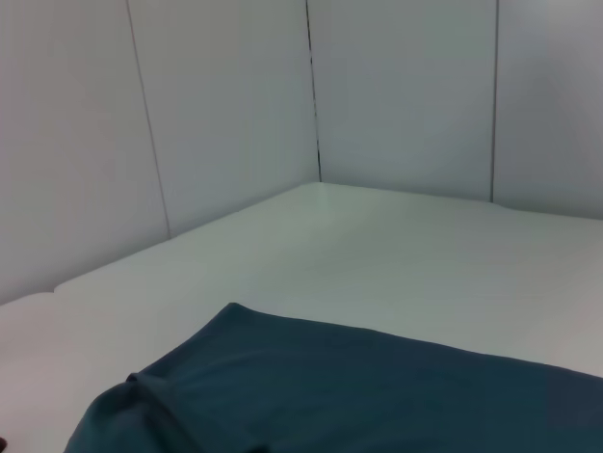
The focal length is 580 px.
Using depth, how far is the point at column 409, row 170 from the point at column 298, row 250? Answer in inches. 13.3in
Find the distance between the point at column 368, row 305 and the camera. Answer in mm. 670mm
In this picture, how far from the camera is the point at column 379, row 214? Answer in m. 0.984m
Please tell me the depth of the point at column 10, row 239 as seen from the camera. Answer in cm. 79.3cm
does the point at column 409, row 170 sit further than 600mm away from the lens yes
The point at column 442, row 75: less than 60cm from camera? no
